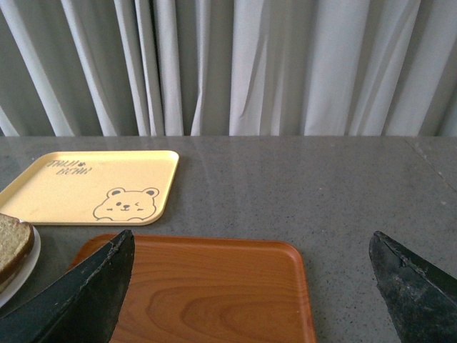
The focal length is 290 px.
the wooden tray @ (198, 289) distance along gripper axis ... 15.6 centimeters
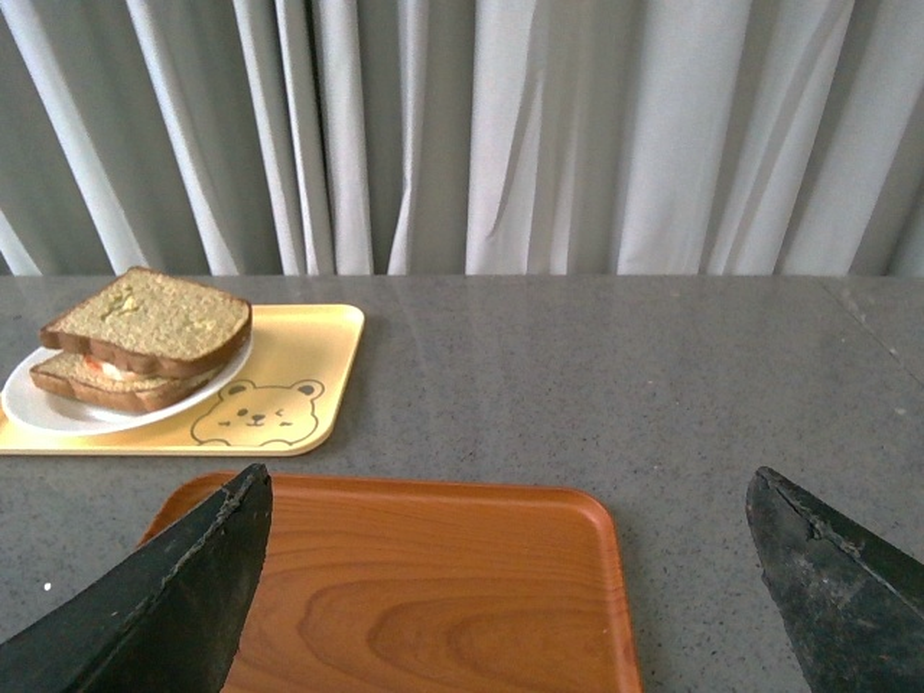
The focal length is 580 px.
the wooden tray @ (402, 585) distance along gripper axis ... 15.6 centimeters
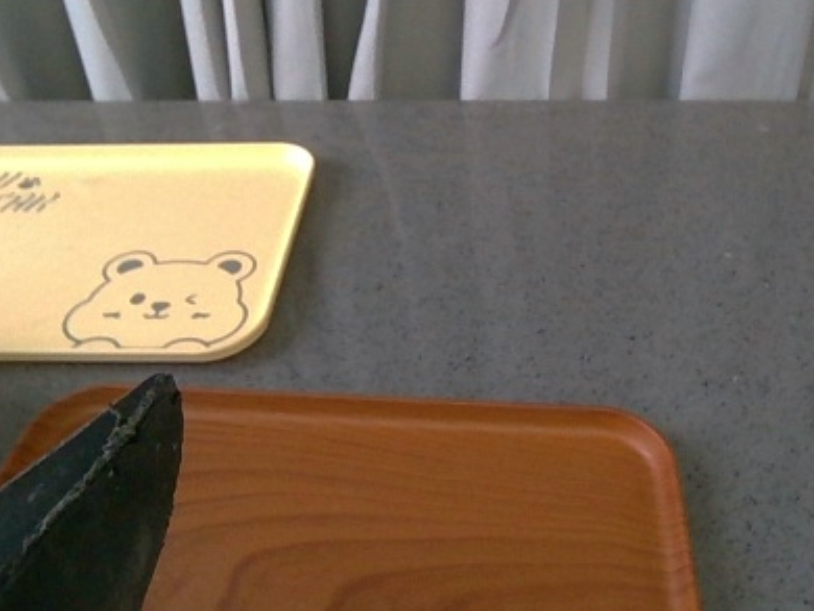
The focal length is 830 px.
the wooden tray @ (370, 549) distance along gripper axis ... 15.5 centimeters
